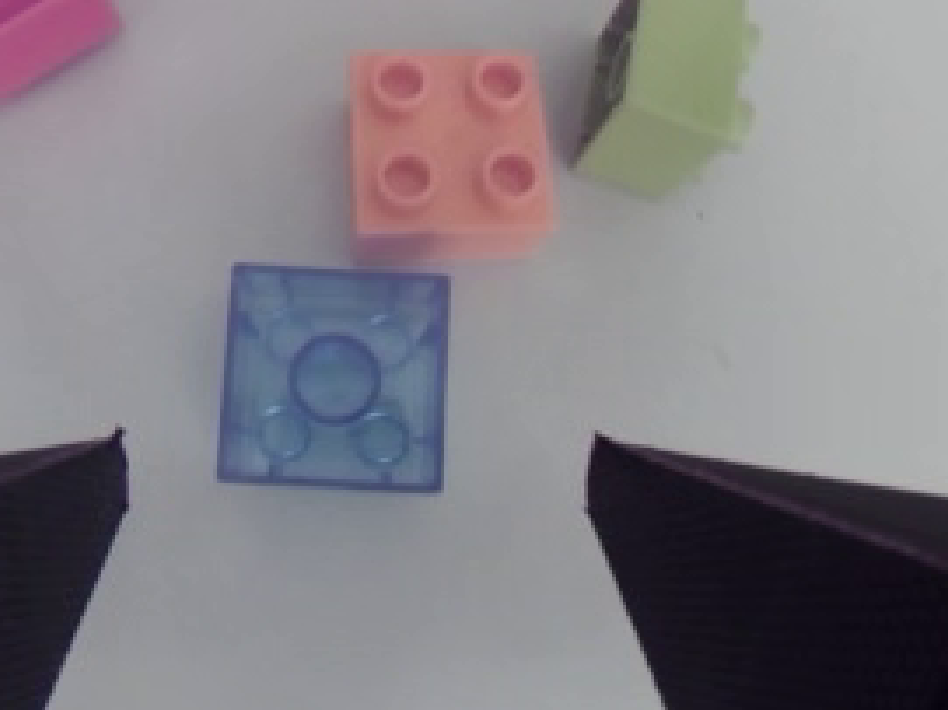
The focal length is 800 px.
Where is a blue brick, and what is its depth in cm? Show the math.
Pixel: (334, 393)
Opposite edges: (225, 373), (442, 384)
Span in the image = √((442 - 225)² + (384 - 373)²) = 217 px
Actual span ≈ 3.1 cm
Depth = focal length × actual span / span in the image = 800 × 3.1 / 217 = 11.4 cm
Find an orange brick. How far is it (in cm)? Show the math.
Pixel: (449, 113)
Opposite edges: (355, 158), (547, 151)
Span in the image = √((547 - 355)² + (158 - 151)²) = 192 px
Actual span ≈ 3.0 cm
Depth = focal length × actual span / span in the image = 800 × 3.0 / 192 = 12.5 cm
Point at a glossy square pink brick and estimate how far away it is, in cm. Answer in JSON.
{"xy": [22, 12], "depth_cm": 12.3}
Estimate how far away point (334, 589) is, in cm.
12.3
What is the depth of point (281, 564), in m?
0.124
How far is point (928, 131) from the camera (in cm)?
15.0
